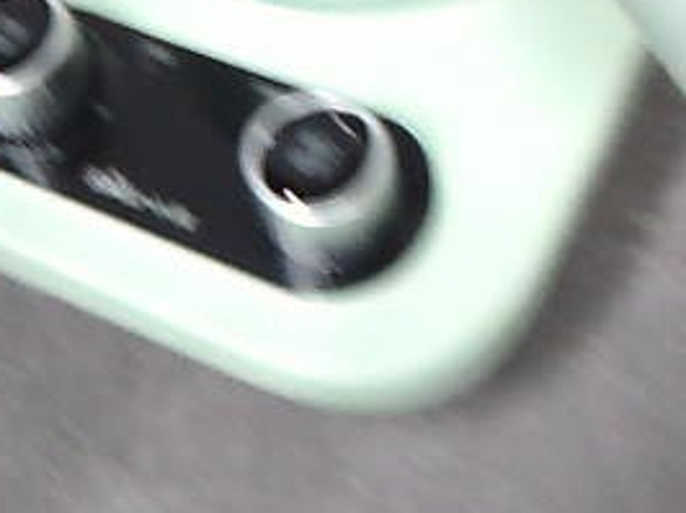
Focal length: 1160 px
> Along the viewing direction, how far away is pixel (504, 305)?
Pixel (504, 305) sits about 26.3 cm away.
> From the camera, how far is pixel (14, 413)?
Close to 31.9 cm.
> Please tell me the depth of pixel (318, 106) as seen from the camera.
The camera is 26.5 cm from pixel (318, 106).
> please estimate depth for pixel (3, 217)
Its depth is about 28.2 cm.
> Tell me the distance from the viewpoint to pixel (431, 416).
About 30.8 cm from the camera.
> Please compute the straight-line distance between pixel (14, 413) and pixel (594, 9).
They're about 18.6 cm apart.
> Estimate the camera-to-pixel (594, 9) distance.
Estimated at 29.5 cm.
